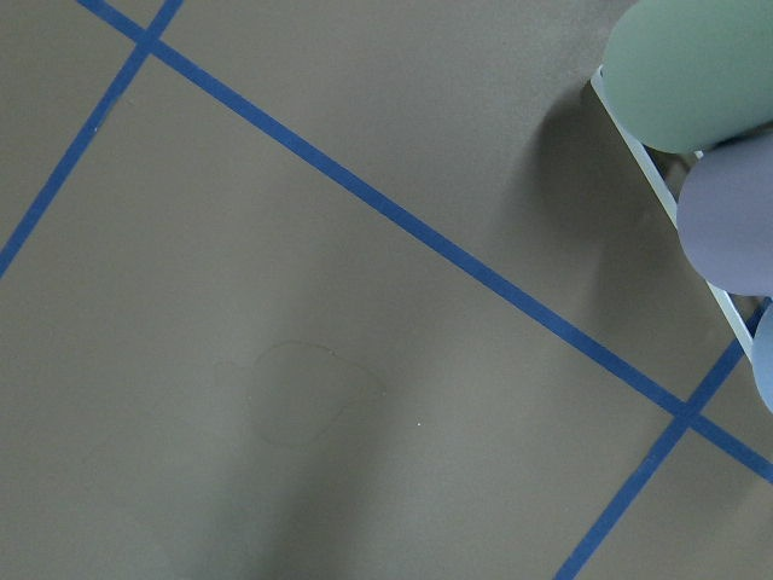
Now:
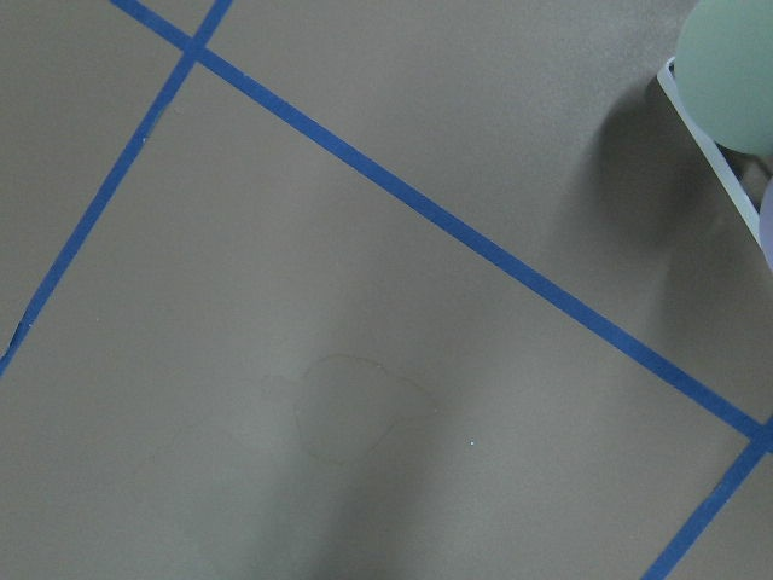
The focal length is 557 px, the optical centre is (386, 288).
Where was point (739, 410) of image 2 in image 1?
[663, 389]
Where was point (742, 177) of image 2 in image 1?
[666, 175]
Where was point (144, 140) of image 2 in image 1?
[96, 130]
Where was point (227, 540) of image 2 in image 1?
[180, 526]
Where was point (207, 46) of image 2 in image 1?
[160, 38]
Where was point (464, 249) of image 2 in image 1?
[412, 240]
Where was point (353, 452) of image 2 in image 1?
[305, 436]
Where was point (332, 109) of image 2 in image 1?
[285, 103]
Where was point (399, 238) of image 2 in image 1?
[350, 229]
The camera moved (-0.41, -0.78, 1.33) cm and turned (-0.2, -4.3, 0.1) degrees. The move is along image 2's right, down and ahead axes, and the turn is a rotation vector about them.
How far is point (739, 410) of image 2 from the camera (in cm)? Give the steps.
Match in image 1: (663, 389)
Lens distortion: small
With the camera's turn undone = (663, 389) rotated by (0.2, 4.3, -0.1) degrees = (717, 391)
Disparity in x = 717 − 739 = -22 px
Pixels from centre = 717 − 386 = 331 px
Depth = (focal length × move right − pixels from centre × move ahead) / disparity = (557 × (-0.41) − 331 × 1.33) / (-22) = (-228.37 − 440.23) / (-22) = -668.6 / (-22) = 30.4 cm
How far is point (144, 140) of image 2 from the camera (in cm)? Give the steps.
Match in image 1: (96, 130)
Lens distortion: small
With the camera's turn undone = (96, 130) rotated by (0.2, 4.3, -0.1) degrees = (147, 134)
Disparity in y = 134 − 140 = -6 px, too small to triangulate
Depth by eye ≈ 35.1 cm
